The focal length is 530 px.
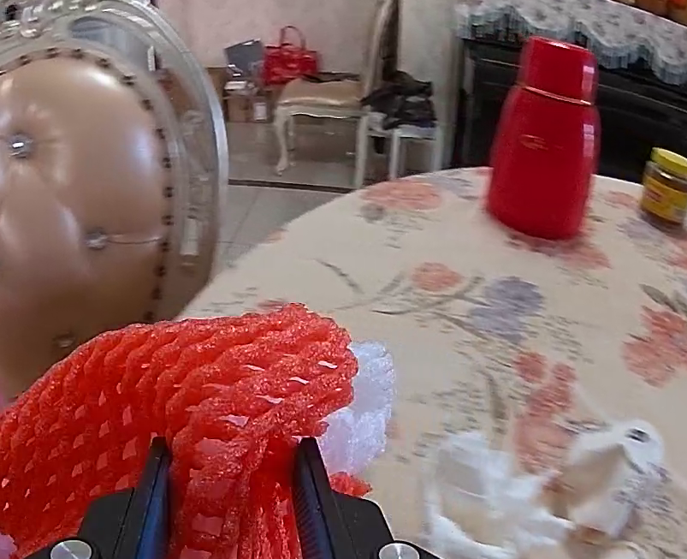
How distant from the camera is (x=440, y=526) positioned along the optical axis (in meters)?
0.222

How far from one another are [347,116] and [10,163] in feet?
7.690

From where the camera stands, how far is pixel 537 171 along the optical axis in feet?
1.941

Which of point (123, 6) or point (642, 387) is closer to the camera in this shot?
point (642, 387)

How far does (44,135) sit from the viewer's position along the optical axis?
447 millimetres

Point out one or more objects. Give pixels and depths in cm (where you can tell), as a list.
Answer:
- red thermos (545,147): 57.7 cm
- round table (613,361): 42.4 cm
- yellow-lidded jar (671,186): 68.5 cm
- crumpled orange foam net (168,413)

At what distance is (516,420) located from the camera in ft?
1.163

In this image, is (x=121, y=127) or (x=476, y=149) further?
(x=476, y=149)

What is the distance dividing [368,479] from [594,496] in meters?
0.140

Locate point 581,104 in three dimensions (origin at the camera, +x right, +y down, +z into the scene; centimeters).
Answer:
(28.9, -20.6, 55.8)

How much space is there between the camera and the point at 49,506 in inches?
4.41

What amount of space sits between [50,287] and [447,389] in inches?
15.76

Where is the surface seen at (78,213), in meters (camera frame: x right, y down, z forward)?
(-0.262, -0.071, 0.479)

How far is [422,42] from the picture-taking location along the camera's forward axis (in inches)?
97.15

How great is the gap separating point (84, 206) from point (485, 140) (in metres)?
2.080

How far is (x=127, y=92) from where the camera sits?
486 millimetres

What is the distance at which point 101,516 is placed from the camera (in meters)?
0.078

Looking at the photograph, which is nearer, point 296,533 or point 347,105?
point 296,533
